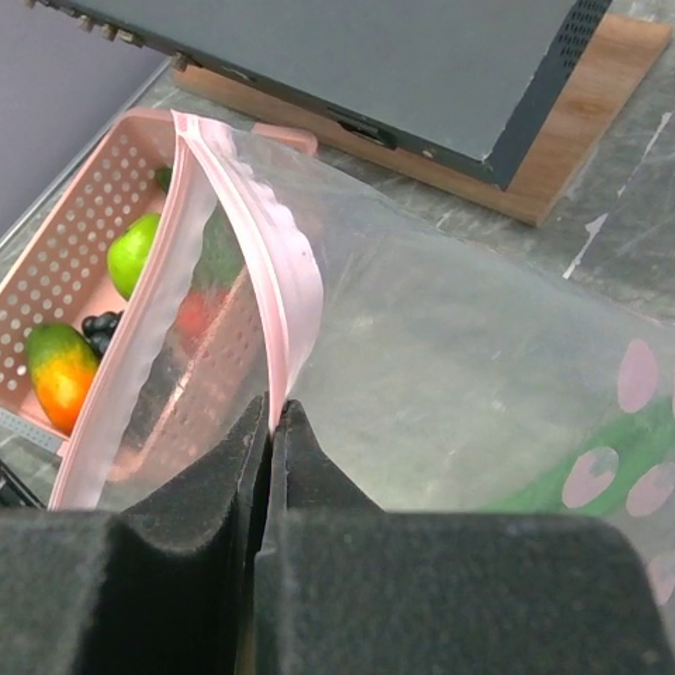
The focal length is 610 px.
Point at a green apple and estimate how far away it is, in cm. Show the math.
Pixel: (128, 252)
Edges: (115, 285), (143, 215)
Size in pixels = √((143 − 115)² + (285 − 215)²) = 75 px
Actual size ≈ 6.1 cm
Depth = focal length × actual size / size in pixels = 610 × 6.1 / 75 = 49.6 cm
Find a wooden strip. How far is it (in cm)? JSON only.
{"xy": [625, 48], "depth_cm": 51.1}
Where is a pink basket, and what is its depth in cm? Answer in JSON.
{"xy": [54, 288], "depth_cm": 54.1}
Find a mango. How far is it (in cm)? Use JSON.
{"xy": [62, 362], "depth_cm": 47.1}
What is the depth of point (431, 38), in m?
0.255
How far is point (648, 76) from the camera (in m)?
0.506
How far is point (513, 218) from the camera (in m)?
0.478
